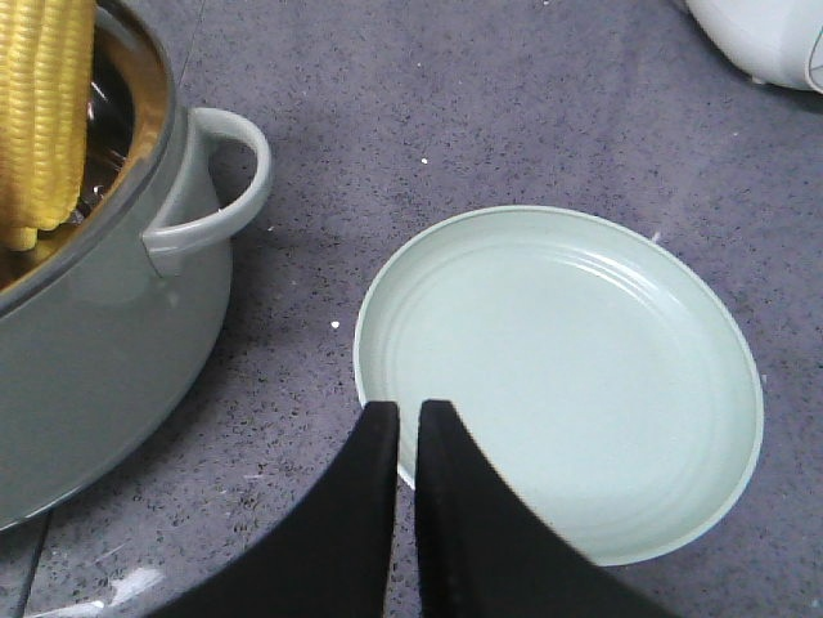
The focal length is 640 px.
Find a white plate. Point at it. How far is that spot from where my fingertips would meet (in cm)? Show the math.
Where the fingertips would meet: pixel (412, 450), depth ≈ 12.0 cm
White plate: pixel (593, 366), depth ≈ 33.9 cm
Ahead = object depth − fingertip depth = 33.9 − 12.0 = 21.9 cm
Right of the fingertips ≈ 9.5 cm
Down from the fingertips ≈ 1.0 cm
Total distance = √(ahead² + right² + down²) = √(21.9² + 9.5² + 1.0²) = 23.9 cm
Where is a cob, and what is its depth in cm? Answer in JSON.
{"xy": [46, 35], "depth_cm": 25.9}
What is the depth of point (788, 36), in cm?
45.3
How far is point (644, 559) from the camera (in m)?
0.258
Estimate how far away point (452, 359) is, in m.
0.337
